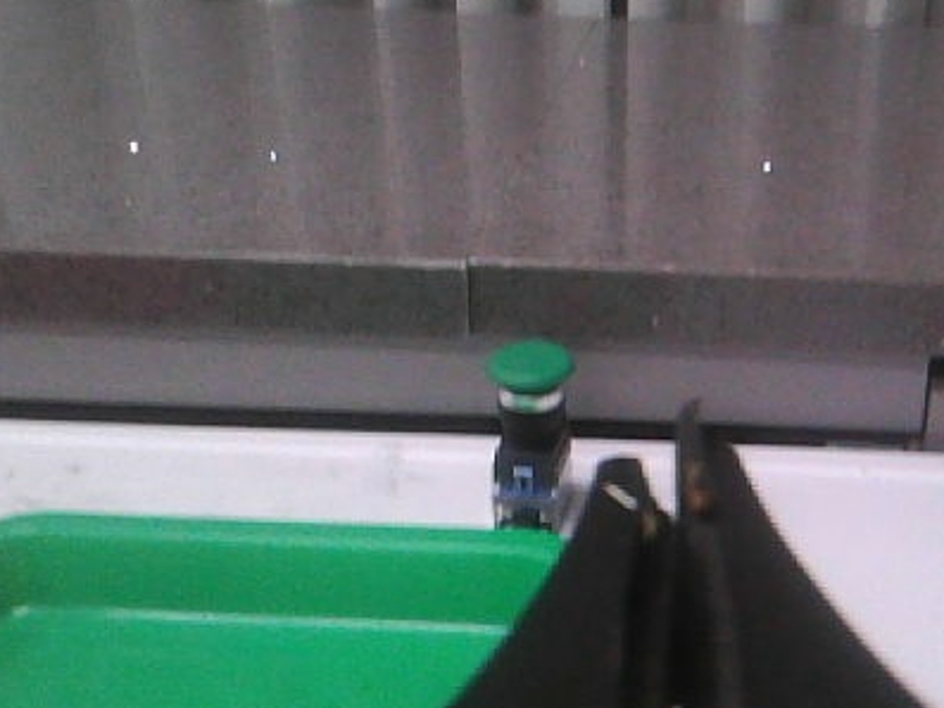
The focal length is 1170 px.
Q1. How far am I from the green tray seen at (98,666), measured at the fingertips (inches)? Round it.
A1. 16 in

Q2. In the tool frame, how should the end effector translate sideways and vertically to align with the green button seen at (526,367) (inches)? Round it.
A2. left by 2 in, down by 6 in

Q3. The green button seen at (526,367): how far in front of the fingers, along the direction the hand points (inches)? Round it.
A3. 14 in

